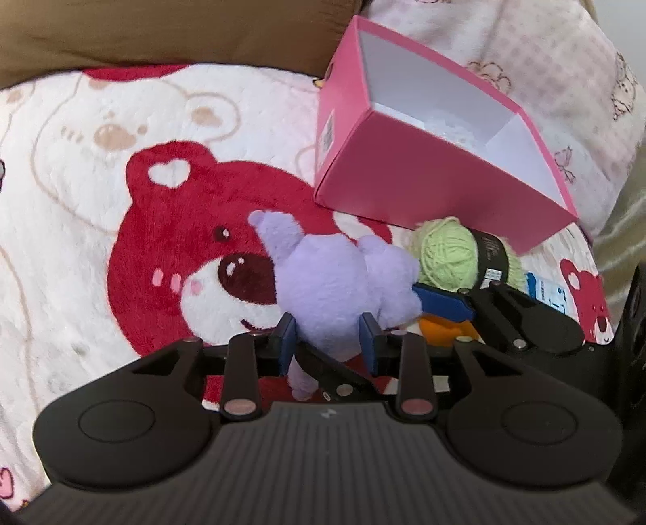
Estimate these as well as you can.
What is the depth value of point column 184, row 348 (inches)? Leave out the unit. 3.4
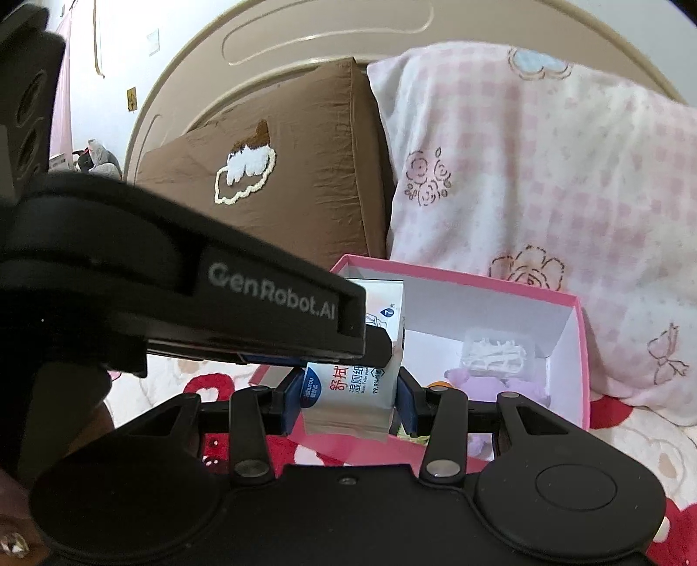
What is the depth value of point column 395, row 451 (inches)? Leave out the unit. 9.3
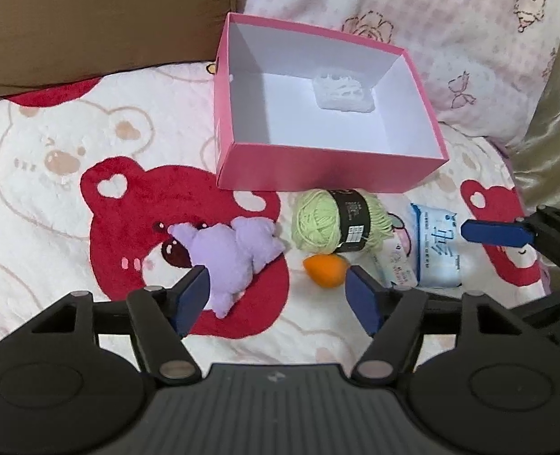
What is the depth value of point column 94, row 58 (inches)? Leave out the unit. 14.4
